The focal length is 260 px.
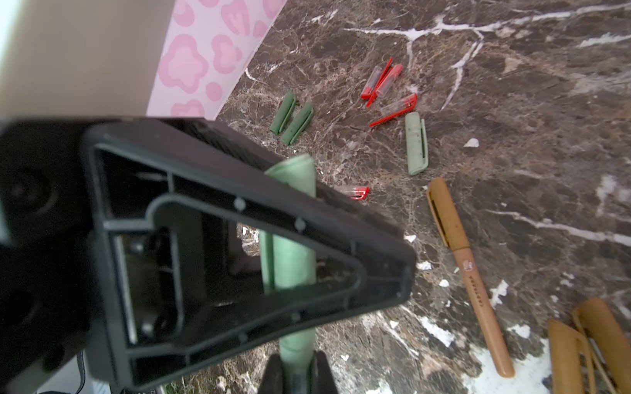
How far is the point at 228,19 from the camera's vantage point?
0.467 meters

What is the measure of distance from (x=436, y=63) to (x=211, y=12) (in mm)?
388

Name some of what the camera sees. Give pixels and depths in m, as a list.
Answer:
- sage-green pen (293, 263): 0.073 m

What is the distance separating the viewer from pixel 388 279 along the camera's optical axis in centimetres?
7.0

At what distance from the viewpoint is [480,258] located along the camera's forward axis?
213mm

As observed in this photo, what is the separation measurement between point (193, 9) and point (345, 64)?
291mm

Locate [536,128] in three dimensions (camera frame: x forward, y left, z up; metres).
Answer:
(0.224, -0.175, 0.051)

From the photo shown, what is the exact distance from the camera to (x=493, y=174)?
8.96 inches

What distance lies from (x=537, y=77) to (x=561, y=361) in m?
0.200

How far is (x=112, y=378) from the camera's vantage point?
6.2 cm

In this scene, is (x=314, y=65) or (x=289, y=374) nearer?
(x=289, y=374)

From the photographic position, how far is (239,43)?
499mm

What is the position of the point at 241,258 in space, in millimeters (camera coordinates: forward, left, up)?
(105, 31, -24)

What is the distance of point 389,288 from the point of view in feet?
0.230

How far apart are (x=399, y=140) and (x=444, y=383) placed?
0.197 metres

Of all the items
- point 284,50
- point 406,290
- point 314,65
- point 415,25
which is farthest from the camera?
point 284,50

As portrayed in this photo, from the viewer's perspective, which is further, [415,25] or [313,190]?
[415,25]

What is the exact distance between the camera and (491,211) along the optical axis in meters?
0.220
